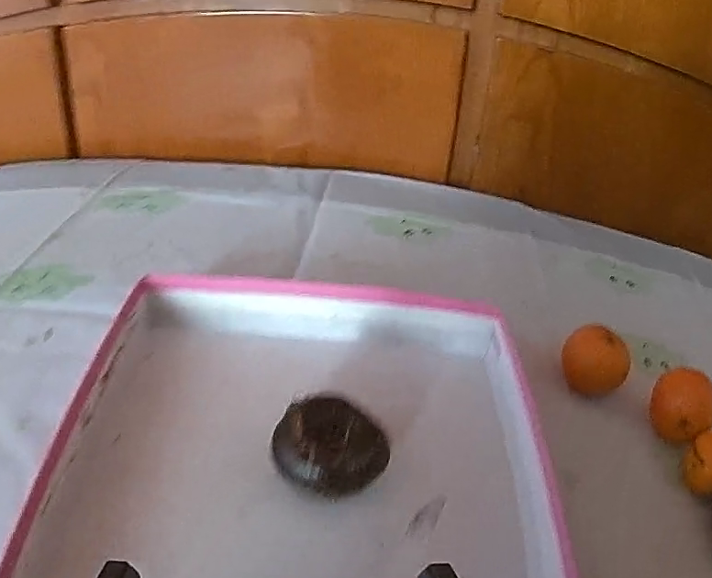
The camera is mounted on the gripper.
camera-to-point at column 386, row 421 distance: 254 millimeters
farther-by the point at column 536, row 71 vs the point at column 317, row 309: 169 millimeters
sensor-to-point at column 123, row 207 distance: 418 millimeters
